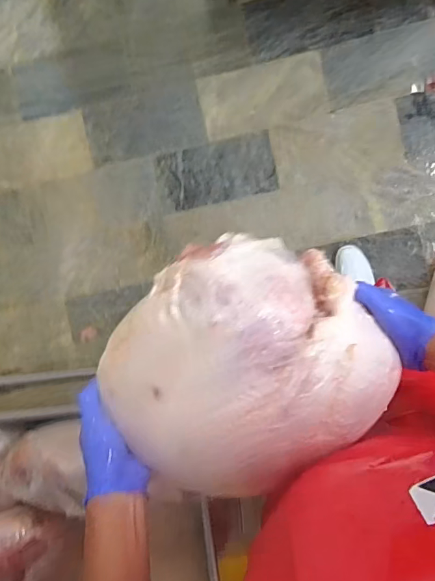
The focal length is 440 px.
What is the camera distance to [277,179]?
1.409m

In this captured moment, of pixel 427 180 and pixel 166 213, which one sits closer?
pixel 427 180

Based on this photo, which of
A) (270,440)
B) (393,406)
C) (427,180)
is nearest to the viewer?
(270,440)

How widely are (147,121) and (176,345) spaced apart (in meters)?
1.205

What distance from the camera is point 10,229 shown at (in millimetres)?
1563

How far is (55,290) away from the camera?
1.572 m

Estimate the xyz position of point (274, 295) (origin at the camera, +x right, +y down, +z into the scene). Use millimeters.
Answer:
(56, 5, 420)

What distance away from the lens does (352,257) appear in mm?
1331

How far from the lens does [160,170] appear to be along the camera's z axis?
1.472 metres

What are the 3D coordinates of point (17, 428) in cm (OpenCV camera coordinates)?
(-39.1, 27.4, 90.0)

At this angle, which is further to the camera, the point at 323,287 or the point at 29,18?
the point at 29,18

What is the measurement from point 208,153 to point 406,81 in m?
0.648

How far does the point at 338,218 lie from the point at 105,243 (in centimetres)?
77.4

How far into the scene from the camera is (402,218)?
134.5cm

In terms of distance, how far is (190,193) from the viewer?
1.469m

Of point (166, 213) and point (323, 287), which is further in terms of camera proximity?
point (166, 213)

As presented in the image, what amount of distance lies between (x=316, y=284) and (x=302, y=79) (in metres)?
1.118

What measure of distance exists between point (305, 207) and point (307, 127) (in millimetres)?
252

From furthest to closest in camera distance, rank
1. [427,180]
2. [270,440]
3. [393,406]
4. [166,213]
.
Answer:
[166,213] → [427,180] → [393,406] → [270,440]

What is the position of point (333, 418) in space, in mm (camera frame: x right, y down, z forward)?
(130, 144, 481)

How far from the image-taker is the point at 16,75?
151.2 centimetres

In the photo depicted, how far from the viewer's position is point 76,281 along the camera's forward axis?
155.0cm
